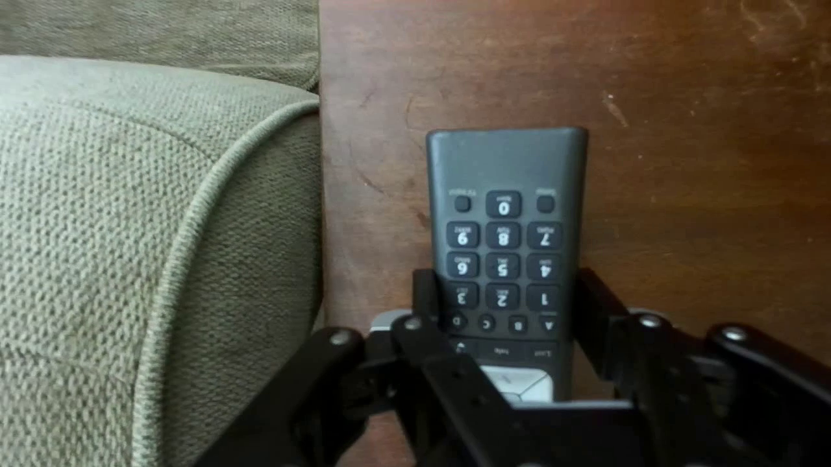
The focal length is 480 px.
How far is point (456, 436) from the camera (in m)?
0.08
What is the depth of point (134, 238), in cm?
17.4
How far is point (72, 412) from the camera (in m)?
0.15
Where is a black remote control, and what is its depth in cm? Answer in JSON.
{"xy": [506, 172], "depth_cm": 14.6}
